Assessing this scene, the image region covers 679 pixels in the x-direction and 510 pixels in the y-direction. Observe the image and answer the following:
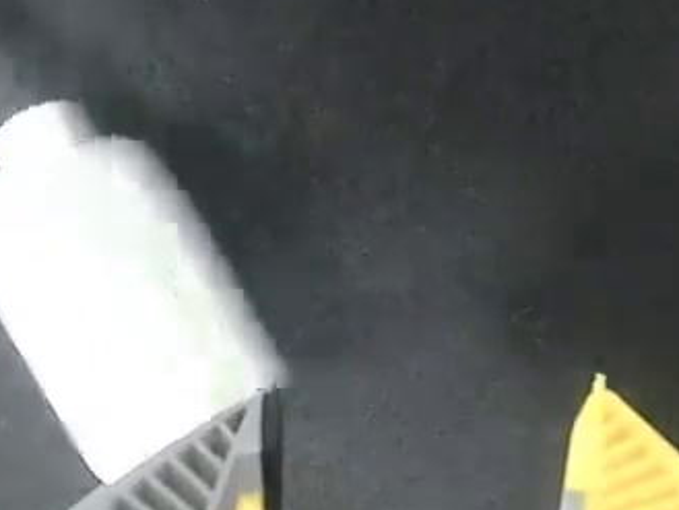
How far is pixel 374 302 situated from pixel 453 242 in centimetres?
1.7

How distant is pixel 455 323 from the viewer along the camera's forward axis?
162 mm

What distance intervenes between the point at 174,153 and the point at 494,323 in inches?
2.47

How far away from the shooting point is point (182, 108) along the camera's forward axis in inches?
6.40

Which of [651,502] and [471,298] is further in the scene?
[471,298]

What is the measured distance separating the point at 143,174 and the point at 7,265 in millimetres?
26

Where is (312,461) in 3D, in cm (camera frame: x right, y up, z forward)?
(-0.5, -3.8, 17.2)

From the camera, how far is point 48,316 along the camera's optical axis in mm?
146

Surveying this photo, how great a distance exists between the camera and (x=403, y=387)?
0.166 metres

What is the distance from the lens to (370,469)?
17.0 cm

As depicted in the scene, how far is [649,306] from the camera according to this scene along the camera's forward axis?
0.511 ft

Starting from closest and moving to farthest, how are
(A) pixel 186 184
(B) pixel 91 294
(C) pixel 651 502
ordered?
1. (C) pixel 651 502
2. (B) pixel 91 294
3. (A) pixel 186 184

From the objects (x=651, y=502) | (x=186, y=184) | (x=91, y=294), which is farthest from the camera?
(x=186, y=184)

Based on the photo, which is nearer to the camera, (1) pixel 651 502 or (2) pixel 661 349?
(1) pixel 651 502

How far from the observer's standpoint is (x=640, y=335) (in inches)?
6.17

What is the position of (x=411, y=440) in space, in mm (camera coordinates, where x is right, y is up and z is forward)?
(13, -33, 167)

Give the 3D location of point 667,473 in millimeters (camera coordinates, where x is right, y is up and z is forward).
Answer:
(38, -25, 109)

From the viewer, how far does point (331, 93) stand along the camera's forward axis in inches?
6.21

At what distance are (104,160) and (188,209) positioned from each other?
20mm

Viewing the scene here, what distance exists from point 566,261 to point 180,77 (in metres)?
0.072

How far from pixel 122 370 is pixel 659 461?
7.9 centimetres

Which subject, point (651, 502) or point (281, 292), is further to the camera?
point (281, 292)

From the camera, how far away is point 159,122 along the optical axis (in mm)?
164
